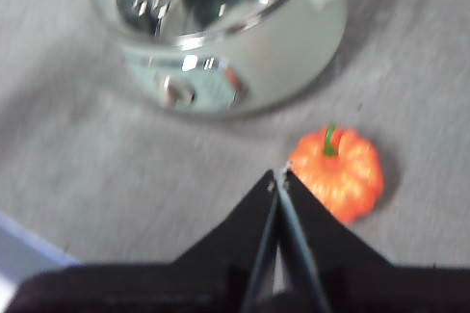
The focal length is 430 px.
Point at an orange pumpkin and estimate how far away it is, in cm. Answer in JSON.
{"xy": [334, 161], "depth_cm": 36.5}
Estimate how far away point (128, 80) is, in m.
0.55
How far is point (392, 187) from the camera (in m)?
0.39
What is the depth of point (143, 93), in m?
0.53
